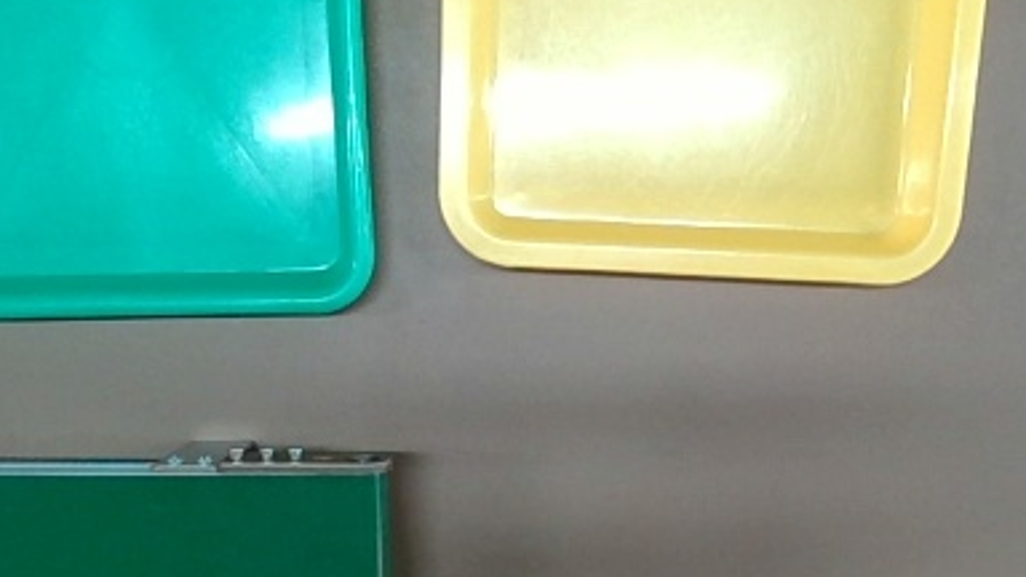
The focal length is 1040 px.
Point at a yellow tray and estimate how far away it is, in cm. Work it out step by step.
Position in the image: (717, 30)
Edges: (441, 29), (980, 38)
Apparent size = √((980 - 441)² + (38 - 29)²) = 539 px
True size ≈ 26.7 cm
Depth = focal length · true size / apparent size = 1040 · 26.7 / 539 = 51.5 cm
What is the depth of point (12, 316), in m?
0.536
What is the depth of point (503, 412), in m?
0.567
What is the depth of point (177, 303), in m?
0.534
